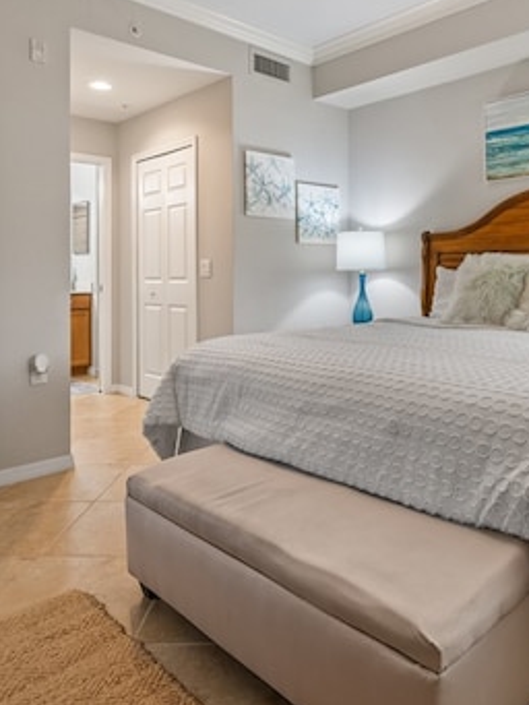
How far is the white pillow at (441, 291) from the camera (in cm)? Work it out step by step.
Opposite edges: (446, 267), (439, 318)
True size ~ 33.9 cm
Size in the image = sqrt((446 - 439)**2 + (318 - 267)**2) = 51 px
Focal length ~ 550 px
Depth = focal length * true size / size in the image = 550 * 33.9 / 51 = 365.6 cm
